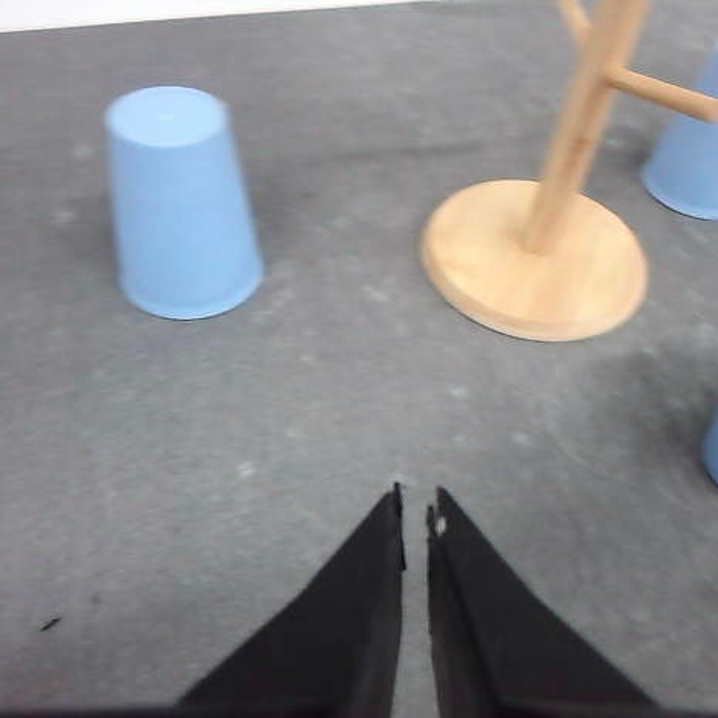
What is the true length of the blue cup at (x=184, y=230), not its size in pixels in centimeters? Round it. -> around 13 cm
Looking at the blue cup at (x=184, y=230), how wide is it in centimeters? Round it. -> around 7 cm
